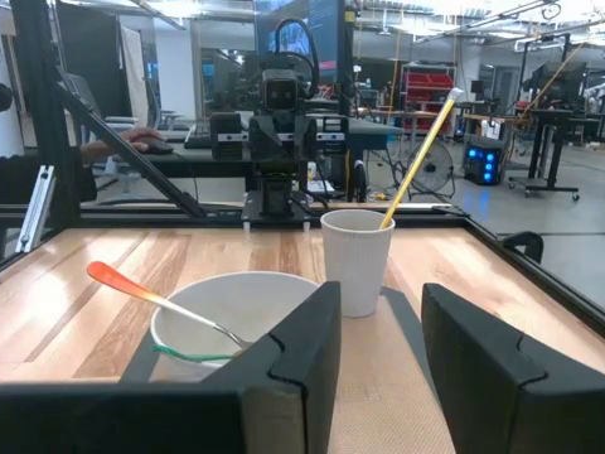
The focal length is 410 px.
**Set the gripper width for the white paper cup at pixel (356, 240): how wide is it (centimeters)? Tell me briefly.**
Close to 6.7 cm.

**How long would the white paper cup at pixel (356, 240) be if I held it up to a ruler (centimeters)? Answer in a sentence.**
I make the white paper cup at pixel (356, 240) about 12.6 cm.

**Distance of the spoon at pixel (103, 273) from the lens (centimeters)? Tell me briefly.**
About 33.0 cm from the camera.

